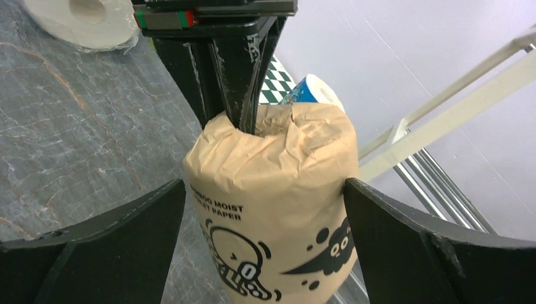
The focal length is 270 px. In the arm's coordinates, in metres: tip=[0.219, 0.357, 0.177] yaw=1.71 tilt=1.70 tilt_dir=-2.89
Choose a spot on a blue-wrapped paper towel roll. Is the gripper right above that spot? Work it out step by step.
Blue-wrapped paper towel roll: at (311, 91)
Where the gripper would land: (264, 184)
Offset right in the picture ≈ 0.149 m
Offset up in the picture ≈ 0.351 m
Picture right, in the arm's axes = (cos(yaw), sin(yaw)) = (cos(1.71), sin(1.71)) = (-0.139, 0.990)
Picture up, in the arm's axes = (-sin(yaw), cos(yaw)) = (-0.990, -0.139)
Move = offset right × picture right + offset up × picture up = 0.149 × (-0.139, 0.990) + 0.351 × (-0.990, -0.139) = (-0.368, 0.099) m
New position = tip + move = (0.219, 0.357) + (-0.368, 0.099) = (-0.149, 0.456) m
Distance to move = √((-0.368)² + 0.099²) = 0.381 m
Lined up (within 0.02 m)? 0.381 ≥ 0.02, so no
